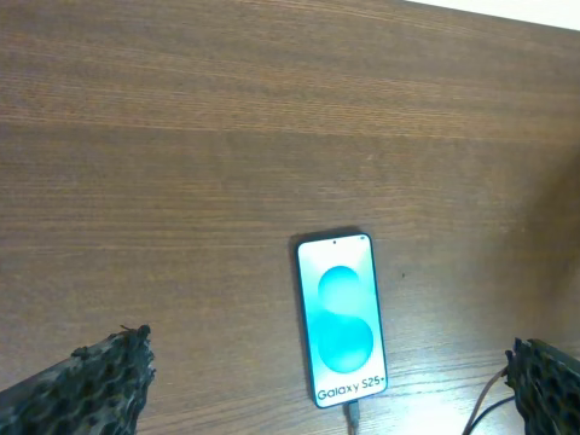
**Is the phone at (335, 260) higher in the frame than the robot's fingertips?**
Yes.

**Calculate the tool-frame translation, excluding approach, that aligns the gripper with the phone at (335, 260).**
Left by 0.2 cm; down by 12.7 cm.

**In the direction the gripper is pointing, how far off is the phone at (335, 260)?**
Approx. 24.6 cm.

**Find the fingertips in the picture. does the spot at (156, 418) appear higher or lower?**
Lower.

